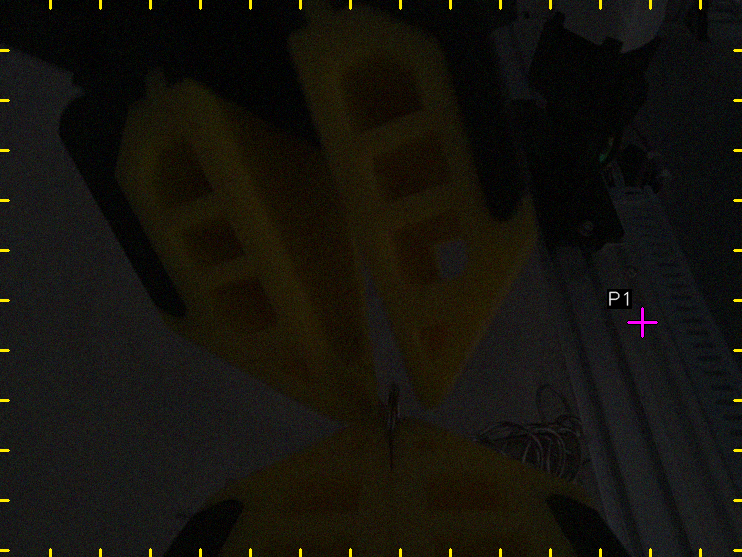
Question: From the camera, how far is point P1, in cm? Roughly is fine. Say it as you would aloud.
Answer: thirty-eight centimetres

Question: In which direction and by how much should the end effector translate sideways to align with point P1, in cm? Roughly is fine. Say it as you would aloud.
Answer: right by twenty centimetres

